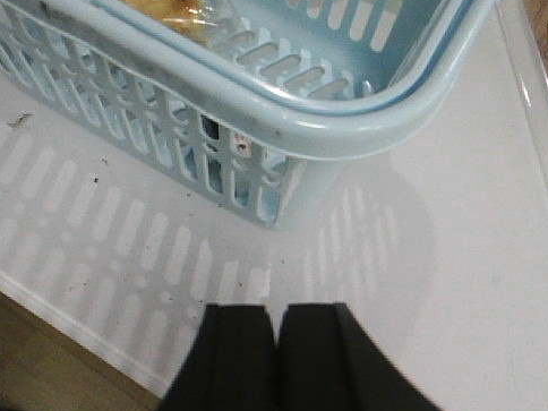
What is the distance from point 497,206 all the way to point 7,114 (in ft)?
1.200

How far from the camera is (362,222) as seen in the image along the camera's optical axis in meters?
0.400

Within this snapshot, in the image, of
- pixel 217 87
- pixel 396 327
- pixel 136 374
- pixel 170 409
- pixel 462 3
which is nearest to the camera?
pixel 170 409

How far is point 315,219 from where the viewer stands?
397mm

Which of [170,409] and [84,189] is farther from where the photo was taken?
[84,189]

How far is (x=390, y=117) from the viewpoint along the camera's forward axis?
21.3cm

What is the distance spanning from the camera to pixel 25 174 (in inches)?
15.29

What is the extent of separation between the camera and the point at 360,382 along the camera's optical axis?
8.5 cm

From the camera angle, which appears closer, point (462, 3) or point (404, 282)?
point (462, 3)

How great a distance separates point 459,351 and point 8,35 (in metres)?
0.341

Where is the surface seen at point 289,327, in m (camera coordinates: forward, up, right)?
(0.108, -0.023, 0.003)

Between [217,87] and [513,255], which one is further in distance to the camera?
[513,255]

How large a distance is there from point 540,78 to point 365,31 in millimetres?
164

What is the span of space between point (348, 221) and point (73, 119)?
0.212 m

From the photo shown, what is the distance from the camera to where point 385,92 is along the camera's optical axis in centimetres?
21.9

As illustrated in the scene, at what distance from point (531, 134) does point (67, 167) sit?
355 mm

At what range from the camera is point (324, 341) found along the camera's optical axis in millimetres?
102

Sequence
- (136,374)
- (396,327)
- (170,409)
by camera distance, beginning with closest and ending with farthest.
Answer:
(170,409) → (136,374) → (396,327)

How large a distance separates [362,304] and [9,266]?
232mm

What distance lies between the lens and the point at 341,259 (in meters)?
0.387

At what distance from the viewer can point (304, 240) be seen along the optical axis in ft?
1.278

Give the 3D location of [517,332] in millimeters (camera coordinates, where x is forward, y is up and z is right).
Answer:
(378, -84, 163)

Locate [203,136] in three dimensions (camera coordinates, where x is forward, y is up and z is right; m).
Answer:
(0.295, 0.037, -0.038)
